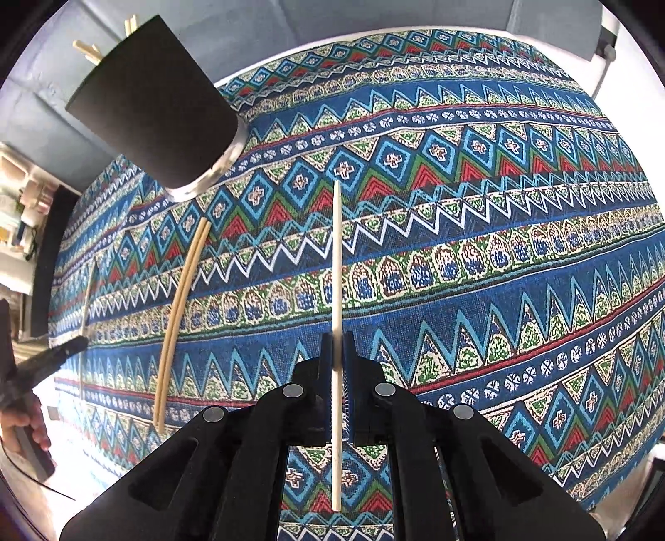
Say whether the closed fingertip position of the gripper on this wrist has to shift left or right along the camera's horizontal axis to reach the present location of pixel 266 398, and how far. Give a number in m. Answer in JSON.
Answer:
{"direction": "left", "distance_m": 0.022}

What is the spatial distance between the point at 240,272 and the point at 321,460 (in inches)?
5.45

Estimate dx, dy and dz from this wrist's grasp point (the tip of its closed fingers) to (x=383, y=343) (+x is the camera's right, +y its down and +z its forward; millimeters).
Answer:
(29, 2, 13)

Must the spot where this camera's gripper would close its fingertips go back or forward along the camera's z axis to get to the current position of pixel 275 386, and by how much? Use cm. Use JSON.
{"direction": "forward", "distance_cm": 2.0}

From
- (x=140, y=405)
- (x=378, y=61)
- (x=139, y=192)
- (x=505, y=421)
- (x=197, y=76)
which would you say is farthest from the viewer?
(x=139, y=192)

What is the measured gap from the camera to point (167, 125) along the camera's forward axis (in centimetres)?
14.3

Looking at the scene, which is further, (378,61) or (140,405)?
(378,61)

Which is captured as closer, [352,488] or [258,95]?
[352,488]

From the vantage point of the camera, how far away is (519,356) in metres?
0.118

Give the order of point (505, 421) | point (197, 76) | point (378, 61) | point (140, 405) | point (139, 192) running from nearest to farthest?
point (505, 421) < point (197, 76) < point (140, 405) < point (378, 61) < point (139, 192)

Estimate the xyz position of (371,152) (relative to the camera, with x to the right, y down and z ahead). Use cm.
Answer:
(3.1, -9.5, 17.8)

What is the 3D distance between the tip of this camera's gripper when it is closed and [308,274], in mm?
53

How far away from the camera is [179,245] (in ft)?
0.659

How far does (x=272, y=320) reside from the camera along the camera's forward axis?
16.2cm

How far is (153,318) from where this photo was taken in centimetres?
18.8

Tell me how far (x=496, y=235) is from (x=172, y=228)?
0.271 metres

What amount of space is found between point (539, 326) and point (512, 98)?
22.6cm

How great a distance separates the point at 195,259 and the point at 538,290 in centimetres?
25.2

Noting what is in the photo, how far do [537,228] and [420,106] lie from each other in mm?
143

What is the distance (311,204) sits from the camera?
0.582ft

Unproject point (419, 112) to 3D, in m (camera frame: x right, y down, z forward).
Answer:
(0.077, -0.142, 0.179)

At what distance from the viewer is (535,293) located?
0.124m

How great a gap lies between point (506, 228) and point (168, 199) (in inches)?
12.03

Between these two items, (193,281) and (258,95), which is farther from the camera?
(258,95)

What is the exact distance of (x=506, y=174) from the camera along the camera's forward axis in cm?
14.8

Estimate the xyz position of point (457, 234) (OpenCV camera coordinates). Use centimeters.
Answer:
(7.9, -2.7, 14.6)

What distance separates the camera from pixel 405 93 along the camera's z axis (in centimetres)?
18.8
